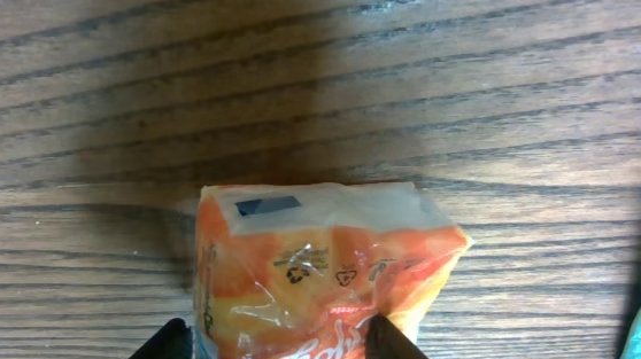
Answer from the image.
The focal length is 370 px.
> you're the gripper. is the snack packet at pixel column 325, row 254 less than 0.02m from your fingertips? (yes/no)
no
